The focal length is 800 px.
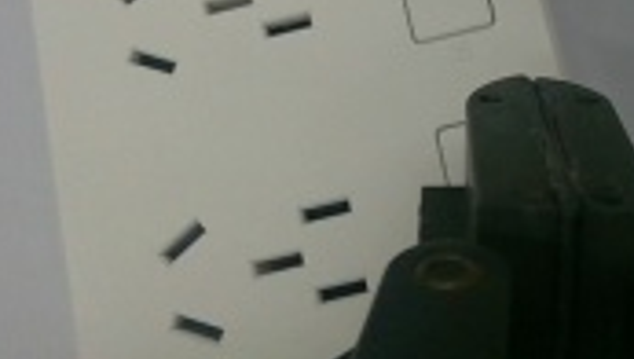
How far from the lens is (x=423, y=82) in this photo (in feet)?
0.419

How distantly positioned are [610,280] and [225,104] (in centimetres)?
7.8

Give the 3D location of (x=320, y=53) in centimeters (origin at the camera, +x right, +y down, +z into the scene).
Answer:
(0.1, -2.1, 13.2)

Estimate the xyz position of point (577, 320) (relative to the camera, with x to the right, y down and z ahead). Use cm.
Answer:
(2.5, 1.4, 7.5)

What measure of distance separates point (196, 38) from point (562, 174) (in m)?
0.077

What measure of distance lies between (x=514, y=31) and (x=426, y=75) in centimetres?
1.6

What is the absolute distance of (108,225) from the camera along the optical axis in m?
0.137

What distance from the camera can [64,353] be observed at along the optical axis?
16.2 cm

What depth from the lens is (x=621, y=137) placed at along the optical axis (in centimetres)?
8.3

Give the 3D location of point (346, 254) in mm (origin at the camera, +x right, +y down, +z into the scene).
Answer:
(5, 11, 127)

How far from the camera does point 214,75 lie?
0.446 feet

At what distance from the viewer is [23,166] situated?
0.168 m

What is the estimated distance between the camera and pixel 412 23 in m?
0.129

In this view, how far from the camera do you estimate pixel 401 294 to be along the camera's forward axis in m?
0.070

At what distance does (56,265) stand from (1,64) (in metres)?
0.043

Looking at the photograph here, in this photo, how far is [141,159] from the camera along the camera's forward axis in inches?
5.40
